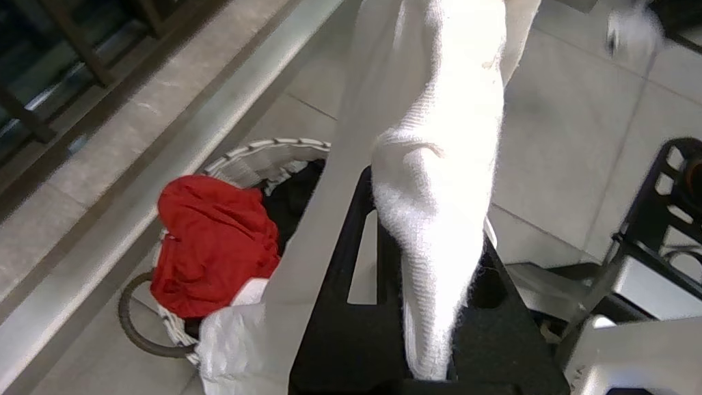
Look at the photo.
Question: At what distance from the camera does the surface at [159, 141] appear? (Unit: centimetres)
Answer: It's about 79.7 cm away.

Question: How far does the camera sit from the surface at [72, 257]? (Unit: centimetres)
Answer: Roughly 78.4 cm from the viewpoint.

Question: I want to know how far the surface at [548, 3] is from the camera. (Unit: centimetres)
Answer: The depth is 133.4 cm.

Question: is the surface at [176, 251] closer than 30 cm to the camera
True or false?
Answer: False.

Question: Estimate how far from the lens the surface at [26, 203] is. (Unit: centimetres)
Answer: About 71.9 cm from the camera.

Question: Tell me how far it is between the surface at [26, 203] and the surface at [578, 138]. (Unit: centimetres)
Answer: It's about 120.3 cm.

